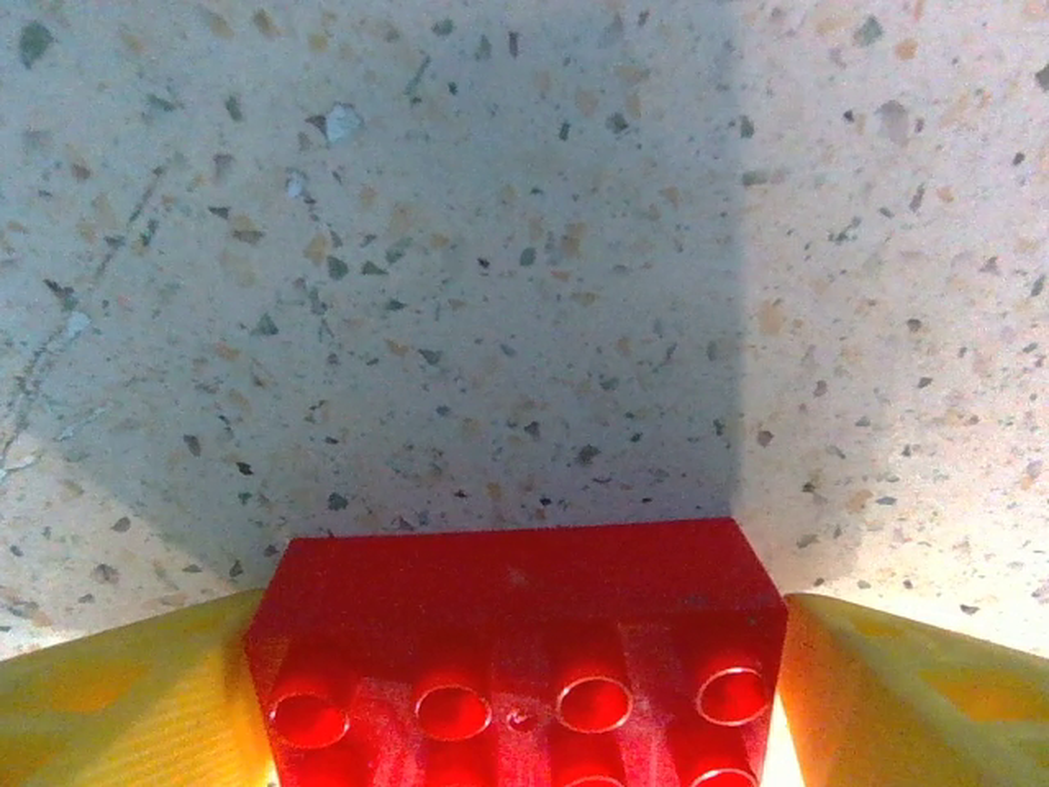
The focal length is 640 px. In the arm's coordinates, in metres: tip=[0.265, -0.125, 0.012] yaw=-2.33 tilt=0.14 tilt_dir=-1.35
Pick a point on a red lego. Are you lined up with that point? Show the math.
Red lego: pixel (515, 615)
Spot straight below the gripper: (533, 627)
Gap right in the picture ≈ -0.003 m
Gap up in the picture ≈ 0.014 m
Picture right, in the arm's axes = (cos(yaw), sin(yaw)) = (cos(-2.33), sin(-2.33)) = (-0.688, -0.725)
Picture up, in the arm's axes = (-sin(yaw), cos(yaw)) = (0.725, -0.688)
Move = gap right × picture right + gap up × picture up = -0.003 × (-0.688, -0.725) + 0.014 × (0.725, -0.688) = (0.012, -0.007) m
Target = tip + move = (0.265, -0.125) + (0.012, -0.007) = (0.277, -0.132) m
Length of the move = √(0.012² + (-0.007)²) = 0.014 m
Lined up (within 0.02 m)? 0.014 < 0.02, so yes
